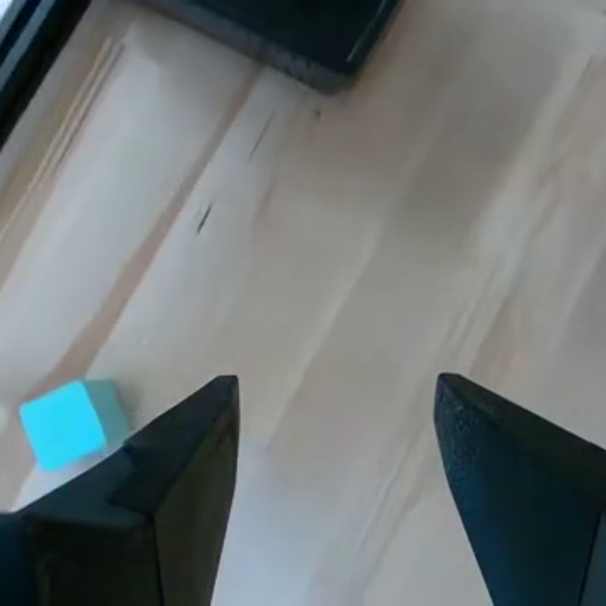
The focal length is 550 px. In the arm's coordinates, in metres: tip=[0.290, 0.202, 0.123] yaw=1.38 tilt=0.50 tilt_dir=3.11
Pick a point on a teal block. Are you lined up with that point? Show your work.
Teal block: pixel (76, 426)
Going straight down, the gripper lands at: (345, 394)
Offset right in the image ≈ -0.110 m
Offset up in the image ≈ -0.013 m
Image right, in the arm's axes = (cos(yaw), sin(yaw)) = (cos(1.38), sin(1.38)) = (0.190, 0.982)
Image up, in the arm's axes = (-sin(yaw), cos(yaw)) = (-0.982, 0.190)
Move = offset right * image right + offset up * image up = -0.110 * (0.190, 0.982) + (-0.013) * (-0.982, 0.190) = (-0.008, -0.110) m
Target = tip + move = (0.290, 0.202) + (-0.008, -0.110) = (0.282, 0.092) m
Length of the move = sqrt((-0.008)^2 + (-0.110)^2) = 0.110 m
Lined up (within 0.02 m)? 0.110 >= 0.02, so no
